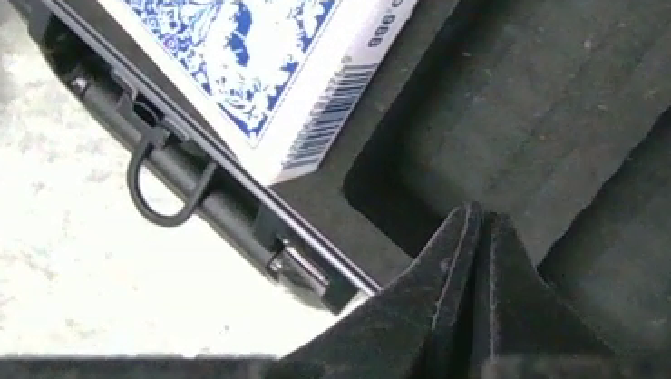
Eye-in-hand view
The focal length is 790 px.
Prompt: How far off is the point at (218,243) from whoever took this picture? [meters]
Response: Maybe 0.311 meters.

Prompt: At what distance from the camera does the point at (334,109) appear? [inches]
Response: About 7.6 inches from the camera.

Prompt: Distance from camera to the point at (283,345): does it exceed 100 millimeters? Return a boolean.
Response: true

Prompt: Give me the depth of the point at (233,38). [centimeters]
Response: About 20.0 centimeters from the camera.

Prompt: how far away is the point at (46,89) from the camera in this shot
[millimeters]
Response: About 335 millimeters.

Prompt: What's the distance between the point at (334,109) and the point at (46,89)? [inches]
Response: Around 7.1 inches.

